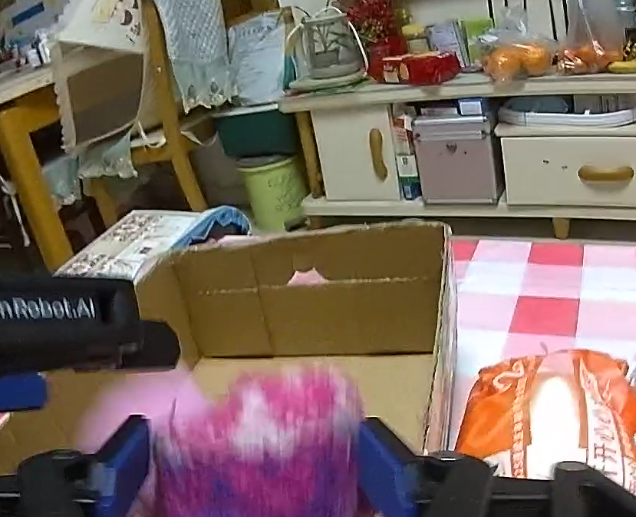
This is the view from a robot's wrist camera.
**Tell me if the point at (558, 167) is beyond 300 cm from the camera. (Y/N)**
N

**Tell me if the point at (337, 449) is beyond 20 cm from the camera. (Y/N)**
N

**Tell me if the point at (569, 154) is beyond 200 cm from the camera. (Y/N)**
N

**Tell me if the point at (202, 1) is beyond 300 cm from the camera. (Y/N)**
N

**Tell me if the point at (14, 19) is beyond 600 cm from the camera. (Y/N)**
N

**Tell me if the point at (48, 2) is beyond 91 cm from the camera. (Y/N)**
Y

